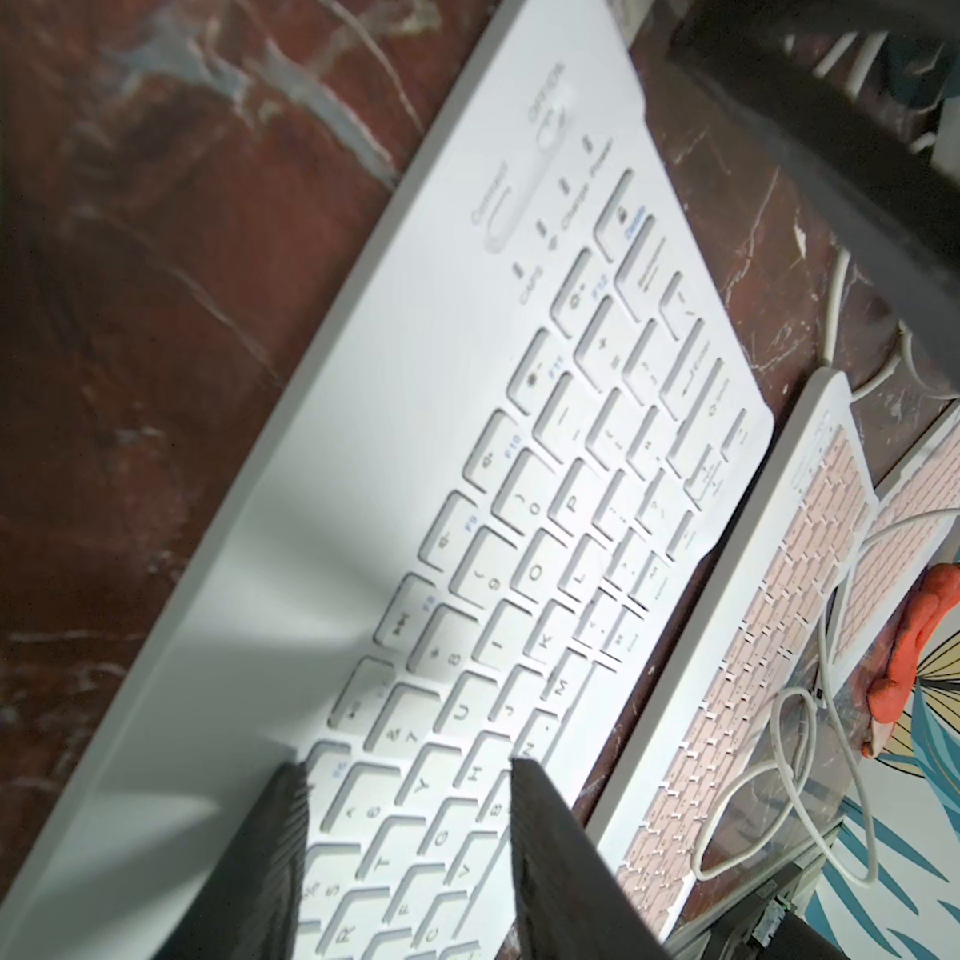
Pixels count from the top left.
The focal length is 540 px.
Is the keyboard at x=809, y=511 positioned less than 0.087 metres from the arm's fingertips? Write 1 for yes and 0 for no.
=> 0
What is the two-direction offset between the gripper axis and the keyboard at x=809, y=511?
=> right 0.166 metres, down 0.023 metres
